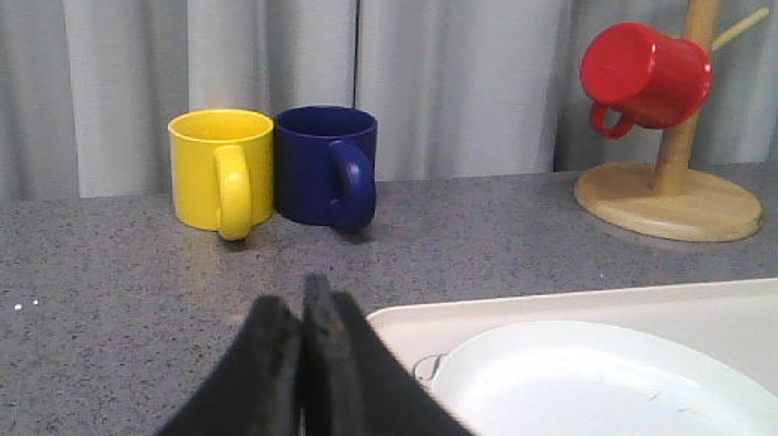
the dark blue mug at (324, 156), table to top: 7.9 cm
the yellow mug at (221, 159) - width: 8.3 cm
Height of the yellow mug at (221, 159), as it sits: 7.9 cm
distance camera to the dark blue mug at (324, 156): 59.5 cm
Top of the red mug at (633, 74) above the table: 16.2 cm
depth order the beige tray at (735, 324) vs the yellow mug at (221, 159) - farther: The yellow mug
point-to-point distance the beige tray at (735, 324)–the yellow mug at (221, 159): 37.3 cm
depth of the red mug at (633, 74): 54.8 cm
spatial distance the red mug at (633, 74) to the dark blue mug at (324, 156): 23.9 cm
